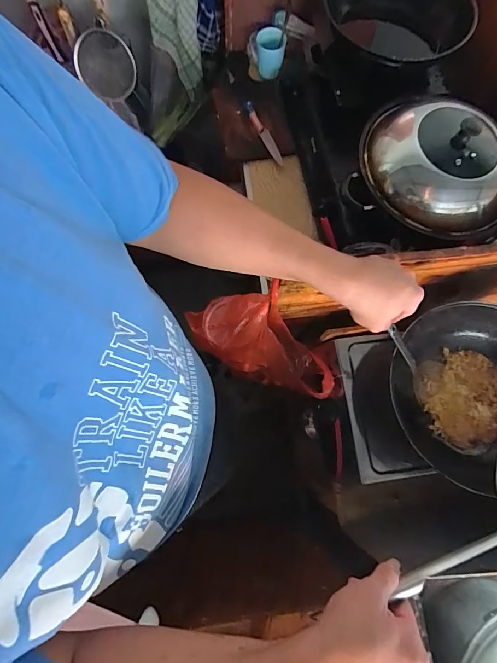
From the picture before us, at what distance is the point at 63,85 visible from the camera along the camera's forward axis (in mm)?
262

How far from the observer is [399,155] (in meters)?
0.71

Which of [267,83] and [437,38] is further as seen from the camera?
[267,83]

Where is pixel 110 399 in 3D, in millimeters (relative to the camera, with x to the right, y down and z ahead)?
(-108, 54, 288)

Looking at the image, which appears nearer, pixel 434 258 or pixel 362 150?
pixel 434 258

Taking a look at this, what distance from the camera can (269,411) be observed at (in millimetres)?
1097

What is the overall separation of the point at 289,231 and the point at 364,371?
44.5 cm

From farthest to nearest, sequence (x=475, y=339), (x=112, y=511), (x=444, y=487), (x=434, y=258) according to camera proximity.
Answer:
(x=444, y=487) > (x=475, y=339) > (x=434, y=258) > (x=112, y=511)

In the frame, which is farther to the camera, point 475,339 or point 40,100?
point 475,339

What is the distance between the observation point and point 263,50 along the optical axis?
92.7 cm

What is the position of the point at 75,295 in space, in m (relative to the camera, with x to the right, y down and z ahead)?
(-0.113, -0.024, 0.241)

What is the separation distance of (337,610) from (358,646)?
31 millimetres

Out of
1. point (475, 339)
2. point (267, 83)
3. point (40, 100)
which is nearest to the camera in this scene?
point (40, 100)

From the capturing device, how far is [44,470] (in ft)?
0.72

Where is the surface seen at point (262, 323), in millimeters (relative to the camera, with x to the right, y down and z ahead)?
(27, -15, 663)

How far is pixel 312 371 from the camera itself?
0.77 meters

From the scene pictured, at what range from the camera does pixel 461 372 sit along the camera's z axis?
0.67m

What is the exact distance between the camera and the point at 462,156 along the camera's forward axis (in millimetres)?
645

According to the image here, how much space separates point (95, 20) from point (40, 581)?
122.7 cm

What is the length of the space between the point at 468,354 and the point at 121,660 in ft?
2.24

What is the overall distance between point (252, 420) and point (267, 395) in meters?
0.10

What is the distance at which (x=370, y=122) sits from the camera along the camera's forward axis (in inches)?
29.14

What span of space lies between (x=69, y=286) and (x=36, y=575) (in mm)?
177
